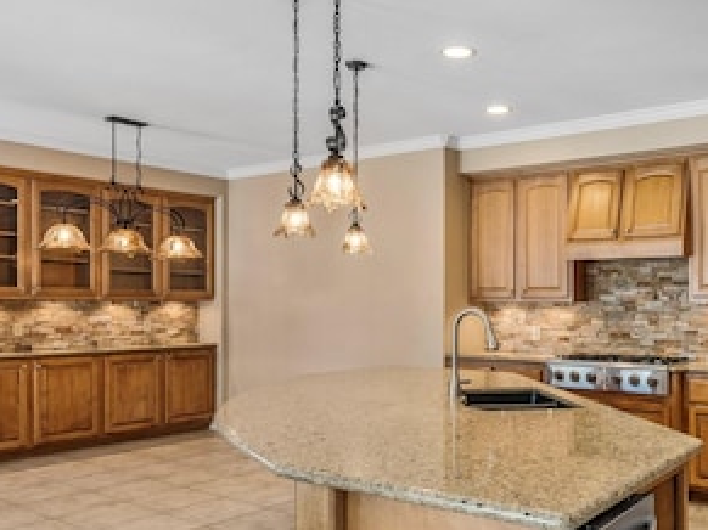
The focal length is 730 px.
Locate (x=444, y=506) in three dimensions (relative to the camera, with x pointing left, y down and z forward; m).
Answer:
(-0.19, 0.51, 1.48)

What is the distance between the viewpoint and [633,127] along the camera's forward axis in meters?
5.07

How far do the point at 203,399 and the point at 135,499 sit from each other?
8.51ft

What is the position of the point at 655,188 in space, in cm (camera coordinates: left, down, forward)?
(-216, -55, 500)

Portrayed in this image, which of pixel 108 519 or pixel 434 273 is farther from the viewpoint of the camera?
pixel 434 273

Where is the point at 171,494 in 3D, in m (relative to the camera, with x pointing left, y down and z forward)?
(1.21, 1.58, 5.12)

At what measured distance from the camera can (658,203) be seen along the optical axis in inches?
195

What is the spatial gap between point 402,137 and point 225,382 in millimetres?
3286

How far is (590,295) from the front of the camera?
564cm

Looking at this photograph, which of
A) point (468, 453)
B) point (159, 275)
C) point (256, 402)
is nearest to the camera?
point (468, 453)

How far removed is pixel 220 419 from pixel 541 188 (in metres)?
3.81

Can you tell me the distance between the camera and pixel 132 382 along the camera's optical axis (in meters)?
7.04

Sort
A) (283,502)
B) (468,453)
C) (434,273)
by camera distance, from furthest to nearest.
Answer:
(434,273) → (283,502) → (468,453)

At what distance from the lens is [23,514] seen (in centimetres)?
477

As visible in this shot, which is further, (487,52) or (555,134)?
(555,134)

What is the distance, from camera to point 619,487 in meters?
1.49

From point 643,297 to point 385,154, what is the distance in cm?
245

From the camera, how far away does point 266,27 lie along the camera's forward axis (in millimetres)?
3839

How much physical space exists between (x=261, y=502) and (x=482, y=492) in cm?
365

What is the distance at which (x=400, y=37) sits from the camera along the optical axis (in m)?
3.87

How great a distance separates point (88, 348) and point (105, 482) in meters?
1.95

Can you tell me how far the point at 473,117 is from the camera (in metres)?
5.39

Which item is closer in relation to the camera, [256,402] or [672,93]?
[256,402]
